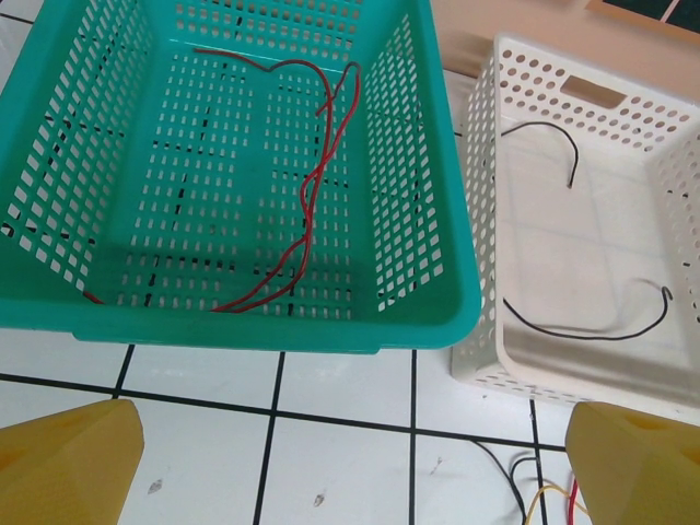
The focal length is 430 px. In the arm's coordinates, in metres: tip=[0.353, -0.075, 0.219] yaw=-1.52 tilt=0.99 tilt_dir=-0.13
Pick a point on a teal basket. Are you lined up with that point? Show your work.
Teal basket: at (156, 159)
Spot straight below the gripper: (262, 473)
Gap right in the image ≈ -0.108 m
Gap up in the image ≈ 0.226 m
Image right, in the arm's axes = (cos(yaw), sin(yaw)) = (cos(-1.52), sin(-1.52)) = (0.051, -0.999)
Image up, in the arm's axes = (-sin(yaw), cos(yaw)) = (0.999, 0.051)
Move = gap right · image right + gap up · image up = -0.108 · (0.051, -0.999) + 0.226 · (0.999, 0.051) = (0.220, 0.119) m
New position = tip + move = (0.353, -0.075) + (0.220, 0.119) = (0.573, 0.044) m
Distance to move = √(0.220² + 0.119²) = 0.250 m
Lined up (within 0.02 m)? 0.250 ≥ 0.02, so no
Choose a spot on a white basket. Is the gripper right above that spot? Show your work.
White basket: at (584, 256)
Spot straight below the gripper: (262, 473)
Gap right in the image ≈ 0.289 m
Gap up in the image ≈ 0.196 m
Image right, in the arm's axes = (cos(yaw), sin(yaw)) = (cos(-1.52), sin(-1.52)) = (0.051, -0.999)
Image up, in the arm's axes = (-sin(yaw), cos(yaw)) = (0.999, 0.051)
Move = gap right · image right + gap up · image up = 0.289 · (0.051, -0.999) + 0.196 · (0.999, 0.051) = (0.211, -0.279) m
New position = tip + move = (0.353, -0.075) + (0.211, -0.279) = (0.564, -0.354) m
Distance to move = √(0.211² + (-0.279)²) = 0.350 m
Lined up (within 0.02 m)? 0.350 ≥ 0.02, so no
